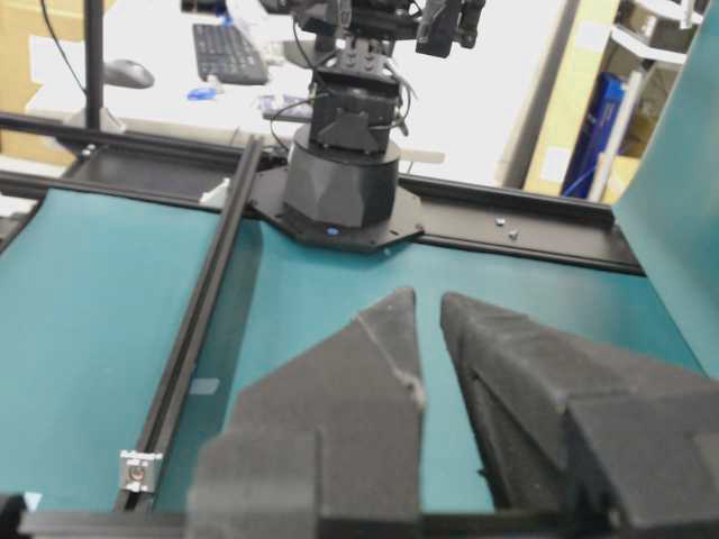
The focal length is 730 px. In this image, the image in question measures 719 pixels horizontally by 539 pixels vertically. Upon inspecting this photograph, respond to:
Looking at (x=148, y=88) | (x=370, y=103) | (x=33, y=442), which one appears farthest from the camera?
(x=148, y=88)

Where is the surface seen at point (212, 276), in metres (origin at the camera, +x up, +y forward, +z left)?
(0.003, 0.659, 0.129)

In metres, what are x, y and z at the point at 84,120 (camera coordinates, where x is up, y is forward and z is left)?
(0.222, 1.015, 0.376)

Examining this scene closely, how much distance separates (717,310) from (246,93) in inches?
39.56

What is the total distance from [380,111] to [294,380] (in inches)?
27.57

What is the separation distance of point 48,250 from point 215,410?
0.880 feet

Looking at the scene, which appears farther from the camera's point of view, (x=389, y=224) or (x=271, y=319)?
(x=389, y=224)

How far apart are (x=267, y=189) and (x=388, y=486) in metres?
0.808

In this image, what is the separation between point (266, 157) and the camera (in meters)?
0.979

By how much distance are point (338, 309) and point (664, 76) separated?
7.470ft

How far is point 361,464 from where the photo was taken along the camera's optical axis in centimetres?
7.3

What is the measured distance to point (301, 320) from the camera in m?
0.669

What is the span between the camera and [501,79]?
2258 mm

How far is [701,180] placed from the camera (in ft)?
2.488

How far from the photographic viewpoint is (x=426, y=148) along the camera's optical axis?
4.609 ft

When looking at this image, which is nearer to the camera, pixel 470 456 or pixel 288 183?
pixel 470 456

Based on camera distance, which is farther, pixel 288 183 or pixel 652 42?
pixel 652 42

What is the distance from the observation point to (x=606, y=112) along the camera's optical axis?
8.187 ft

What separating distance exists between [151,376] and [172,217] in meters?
0.269

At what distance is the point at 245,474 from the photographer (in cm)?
7.1

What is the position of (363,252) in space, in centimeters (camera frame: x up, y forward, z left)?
(3.0, 79.3, -0.9)

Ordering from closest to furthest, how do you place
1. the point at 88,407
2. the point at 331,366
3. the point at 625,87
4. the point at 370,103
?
1. the point at 331,366
2. the point at 88,407
3. the point at 370,103
4. the point at 625,87

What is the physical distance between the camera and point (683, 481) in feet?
0.237
